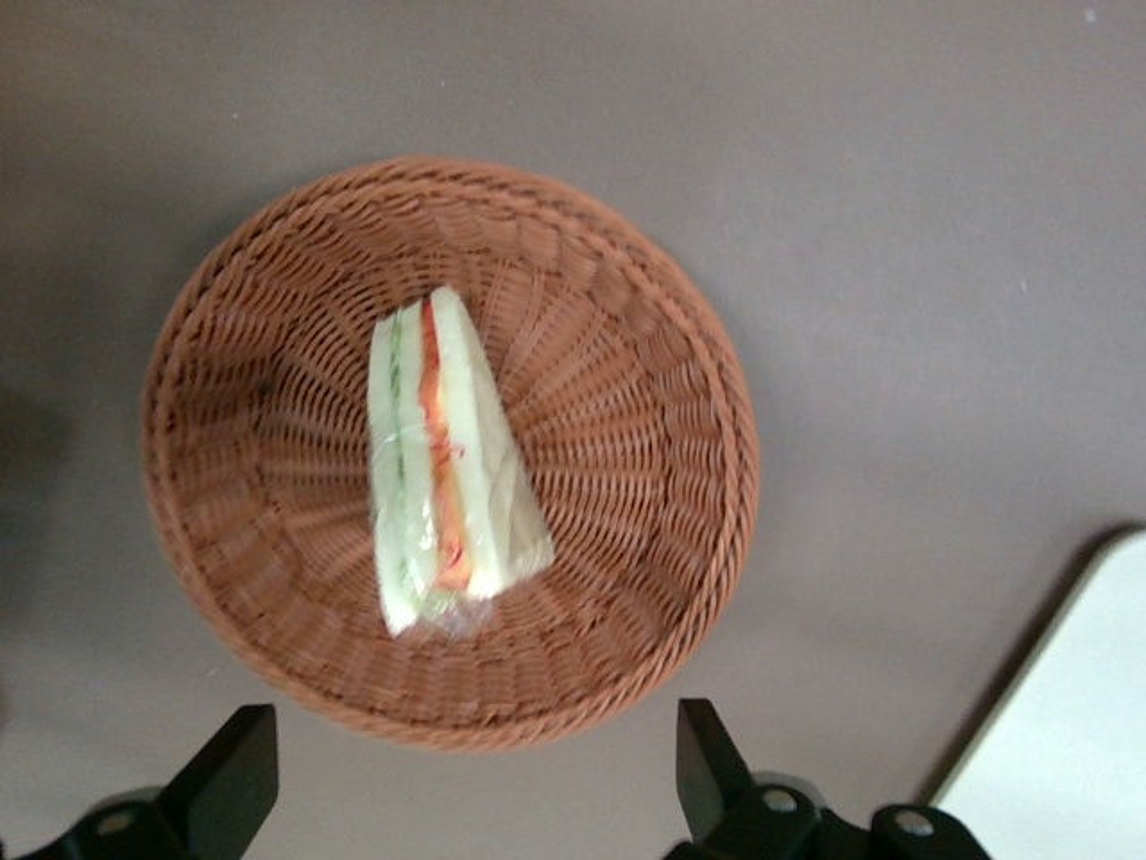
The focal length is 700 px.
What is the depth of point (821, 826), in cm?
9.9
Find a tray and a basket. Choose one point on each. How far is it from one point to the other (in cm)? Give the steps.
Tray: at (1075, 735), depth ≈ 41.6 cm
Basket: at (609, 359), depth ≈ 35.0 cm
Difference across the image ≈ 35.8 cm
Depth difference = 41.6 − 35.0 = 6.6 cm
Distance = √(difference across the image² + depth difference²) = √(35.8² + 6.6²) = 36.4 cm
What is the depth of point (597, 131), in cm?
33.5
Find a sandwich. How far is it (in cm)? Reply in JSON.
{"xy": [444, 466], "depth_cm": 27.8}
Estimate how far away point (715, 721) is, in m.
0.136
